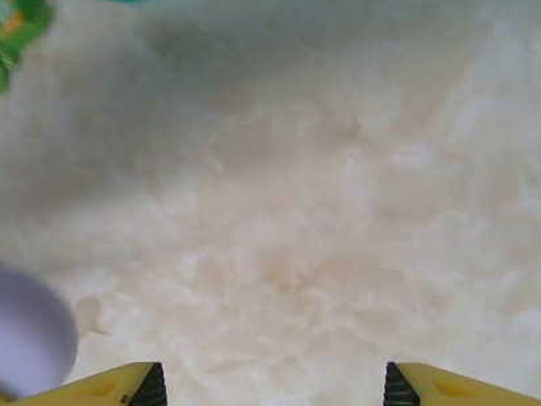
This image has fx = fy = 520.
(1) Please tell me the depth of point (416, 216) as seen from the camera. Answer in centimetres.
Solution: 25.9 centimetres
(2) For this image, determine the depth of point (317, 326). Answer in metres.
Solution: 0.279 metres
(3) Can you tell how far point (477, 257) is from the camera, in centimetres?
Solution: 24.5 centimetres
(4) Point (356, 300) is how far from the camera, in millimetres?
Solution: 270 millimetres
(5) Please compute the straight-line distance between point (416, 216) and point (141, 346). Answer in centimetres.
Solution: 18.9 centimetres
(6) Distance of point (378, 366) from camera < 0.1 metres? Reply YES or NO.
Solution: NO
